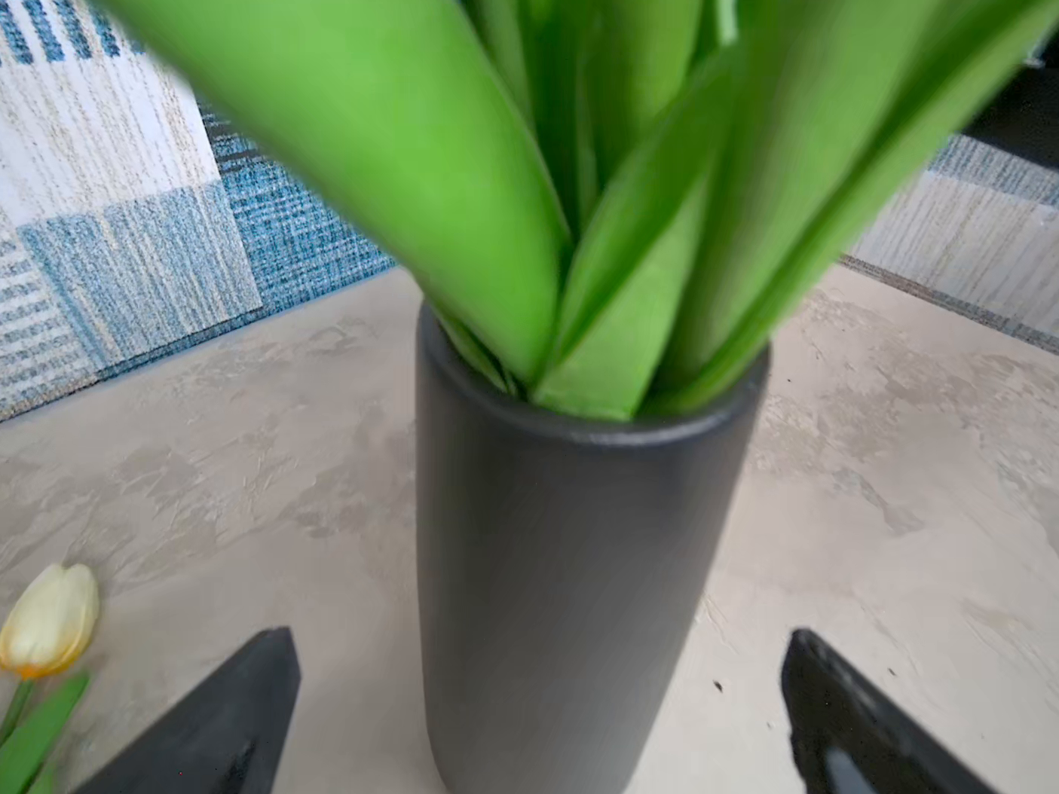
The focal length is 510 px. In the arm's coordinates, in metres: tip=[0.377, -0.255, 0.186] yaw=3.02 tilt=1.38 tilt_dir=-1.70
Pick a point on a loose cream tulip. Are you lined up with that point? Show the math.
Loose cream tulip: pixel (48, 619)
Going straight down, the gripper lands: below the image
Error right in the image: about -0.213 m
Error up in the image: about 0.077 m
Image right, in the arm's axes = (cos(yaw), sin(yaw)) = (cos(3.02), sin(3.02)) = (-0.993, 0.121)
Image up, in the arm's axes = (-sin(yaw), cos(yaw)) = (-0.121, -0.993)
Move = error right * image right + error up * image up = -0.213 * (-0.993, 0.121) + 0.077 * (-0.121, -0.993) = (0.202, -0.102) m
Goal = tip + move = (0.377, -0.255) + (0.202, -0.102) = (0.579, -0.357) m
Distance to move = sqrt(0.202^2 + (-0.102)^2) = 0.226 m
Lined up (within 0.02 m)? 0.226 >= 0.02, so no
